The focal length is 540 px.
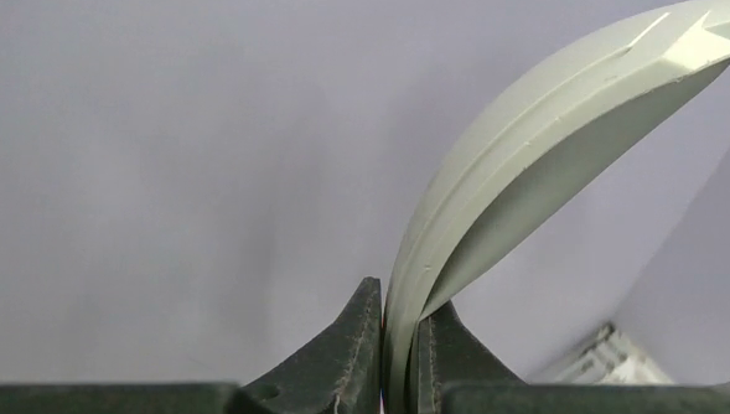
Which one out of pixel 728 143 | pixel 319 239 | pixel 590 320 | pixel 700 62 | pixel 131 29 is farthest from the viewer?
pixel 590 320

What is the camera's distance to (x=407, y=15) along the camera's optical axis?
9.34 inches

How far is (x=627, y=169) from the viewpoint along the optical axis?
1.440 feet

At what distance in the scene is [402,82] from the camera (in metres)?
0.258

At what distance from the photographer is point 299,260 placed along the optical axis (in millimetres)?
301

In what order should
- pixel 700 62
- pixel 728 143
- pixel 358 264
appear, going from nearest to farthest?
1. pixel 700 62
2. pixel 358 264
3. pixel 728 143

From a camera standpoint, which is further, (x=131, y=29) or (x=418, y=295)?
(x=131, y=29)

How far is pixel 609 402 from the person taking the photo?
0.031m

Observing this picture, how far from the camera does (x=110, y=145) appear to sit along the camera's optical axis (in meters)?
0.215

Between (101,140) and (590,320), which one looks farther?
(590,320)

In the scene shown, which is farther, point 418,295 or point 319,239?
point 319,239

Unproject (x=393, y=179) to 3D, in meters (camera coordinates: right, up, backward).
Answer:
(0.017, 0.015, -0.296)

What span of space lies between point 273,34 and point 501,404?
0.674 feet

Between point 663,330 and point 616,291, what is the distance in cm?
9.5

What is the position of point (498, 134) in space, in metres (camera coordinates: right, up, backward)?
(0.025, 0.013, -0.097)

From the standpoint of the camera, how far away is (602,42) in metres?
0.095

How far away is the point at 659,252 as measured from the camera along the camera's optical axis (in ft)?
2.243

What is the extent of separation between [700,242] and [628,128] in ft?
2.090

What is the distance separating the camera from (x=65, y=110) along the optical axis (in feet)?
0.658

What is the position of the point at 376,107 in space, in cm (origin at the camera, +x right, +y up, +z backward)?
(0.6, 4.8, -26.0)

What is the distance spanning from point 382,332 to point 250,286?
20.6cm

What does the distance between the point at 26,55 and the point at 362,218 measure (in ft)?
0.554
